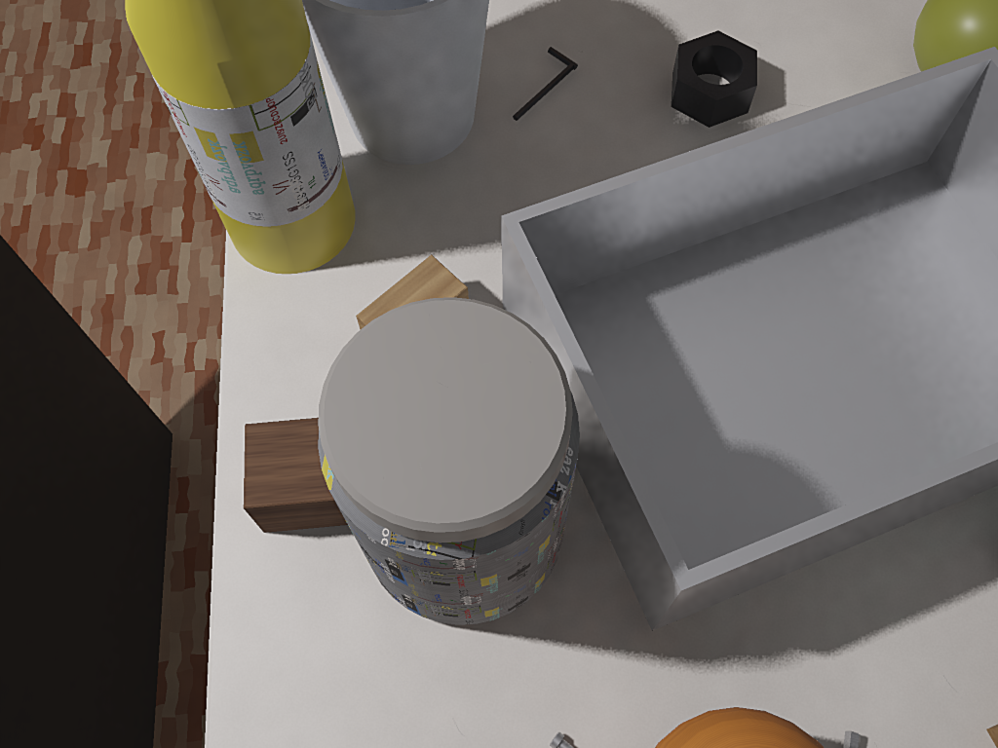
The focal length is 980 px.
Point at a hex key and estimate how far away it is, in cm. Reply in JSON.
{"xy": [551, 85], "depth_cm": 49.4}
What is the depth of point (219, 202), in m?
0.41
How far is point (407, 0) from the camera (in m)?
0.47
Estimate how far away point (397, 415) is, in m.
0.28
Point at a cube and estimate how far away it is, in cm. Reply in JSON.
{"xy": [287, 477], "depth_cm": 37.5}
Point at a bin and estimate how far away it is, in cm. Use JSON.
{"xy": [779, 333], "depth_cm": 43.4}
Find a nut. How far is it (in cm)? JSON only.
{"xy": [720, 63], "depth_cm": 49.2}
